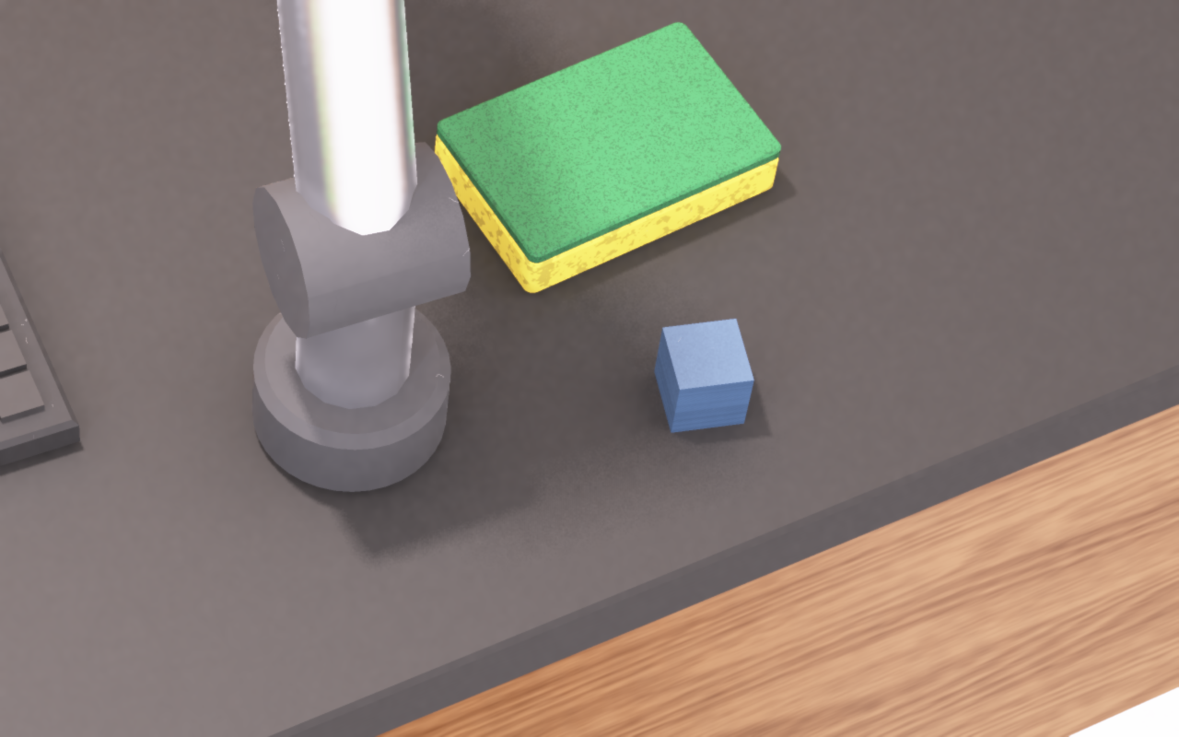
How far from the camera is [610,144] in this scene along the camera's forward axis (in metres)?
1.320

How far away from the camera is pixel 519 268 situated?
4.273 ft

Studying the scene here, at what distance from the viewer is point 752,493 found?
4.151 feet

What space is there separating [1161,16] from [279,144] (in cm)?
36.6

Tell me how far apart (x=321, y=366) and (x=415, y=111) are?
0.174m

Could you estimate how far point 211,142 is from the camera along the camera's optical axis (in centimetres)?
133.5

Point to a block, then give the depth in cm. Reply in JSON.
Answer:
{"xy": [704, 375], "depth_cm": 125.9}

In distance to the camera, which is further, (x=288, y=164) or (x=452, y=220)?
(x=288, y=164)

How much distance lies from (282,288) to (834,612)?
1.220 meters

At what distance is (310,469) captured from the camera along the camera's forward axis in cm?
123.7

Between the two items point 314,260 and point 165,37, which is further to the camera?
point 165,37

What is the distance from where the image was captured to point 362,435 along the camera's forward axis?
1222 mm

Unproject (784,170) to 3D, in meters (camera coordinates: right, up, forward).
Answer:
(0.076, 0.077, 1.353)

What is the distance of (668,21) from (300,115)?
0.294 meters

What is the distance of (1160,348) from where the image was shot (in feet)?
4.333

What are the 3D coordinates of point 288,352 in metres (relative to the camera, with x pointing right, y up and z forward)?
(-0.107, 0.006, 1.239)

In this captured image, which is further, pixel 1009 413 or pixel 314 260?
pixel 1009 413

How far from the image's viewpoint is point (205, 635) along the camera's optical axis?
1210 mm
